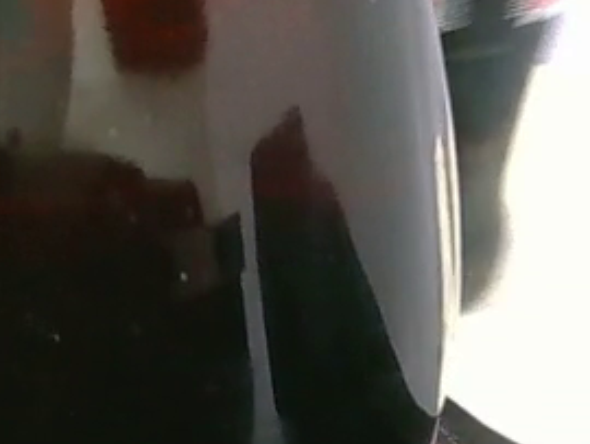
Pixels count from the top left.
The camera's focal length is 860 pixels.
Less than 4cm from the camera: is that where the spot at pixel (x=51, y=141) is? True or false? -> false
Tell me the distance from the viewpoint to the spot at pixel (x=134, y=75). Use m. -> 0.062m
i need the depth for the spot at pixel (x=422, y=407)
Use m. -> 0.091m
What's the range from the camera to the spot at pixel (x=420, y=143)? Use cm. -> 7.9cm
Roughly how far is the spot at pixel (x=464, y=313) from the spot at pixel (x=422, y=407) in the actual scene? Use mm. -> 249mm
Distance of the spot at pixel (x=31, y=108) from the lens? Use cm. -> 6.2cm
